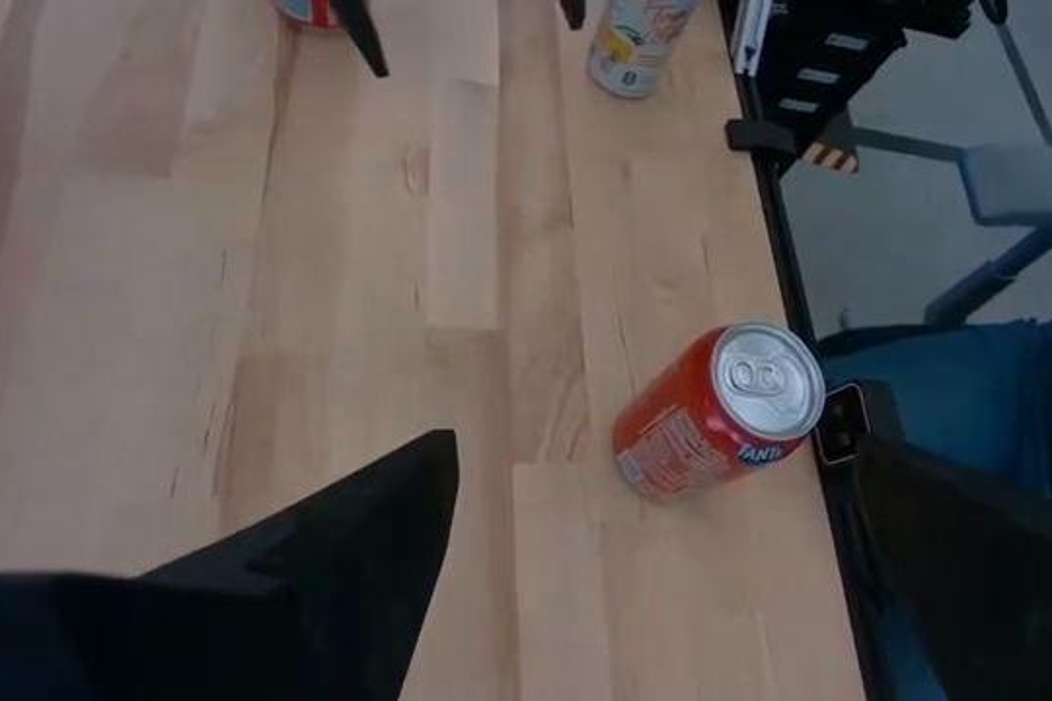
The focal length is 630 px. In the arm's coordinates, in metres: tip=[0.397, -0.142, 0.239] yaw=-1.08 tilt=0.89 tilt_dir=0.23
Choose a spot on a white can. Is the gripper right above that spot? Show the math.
White can: pixel (624, 39)
Going straight down, the gripper lands at: (489, 616)
Gap right in the picture ≈ 0.046 m
Gap up in the picture ≈ 0.361 m
Picture right, in the arm's axes = (cos(yaw), sin(yaw)) = (cos(-1.08), sin(-1.08)) = (0.471, -0.882)
Picture up, in the arm's axes = (-sin(yaw), cos(yaw)) = (0.882, 0.471)
Move = gap right * picture right + gap up * picture up = 0.046 * (0.471, -0.882) + 0.361 * (0.882, 0.471) = (0.340, 0.129) m
New position = tip + move = (0.397, -0.142) + (0.340, 0.129) = (0.737, -0.013) m
Length of the move = sqrt(0.340^2 + 0.129^2) = 0.364 m
Lined up (within 0.02 m)? 0.364 >= 0.02, so no
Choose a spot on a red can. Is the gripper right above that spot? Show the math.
Red can: pixel (719, 417)
Going straight down, the gripper lands at: (489, 616)
Gap right in the picture ≈ 0.073 m
Gap up in the picture ≈ 0.068 m
Picture right, in the arm's axes = (cos(yaw), sin(yaw)) = (cos(-1.08), sin(-1.08)) = (0.471, -0.882)
Picture up, in the arm's axes = (-sin(yaw), cos(yaw)) = (0.882, 0.471)
Move = gap right * picture right + gap up * picture up = 0.073 * (0.471, -0.882) + 0.068 * (0.882, 0.471) = (0.094, -0.032) m
New position = tip + move = (0.397, -0.142) + (0.094, -0.032) = (0.491, -0.174) m
Length of the move = sqrt(0.094^2 + (-0.032)^2) = 0.099 m
Lined up (within 0.02 m)? 0.099 >= 0.02, so no
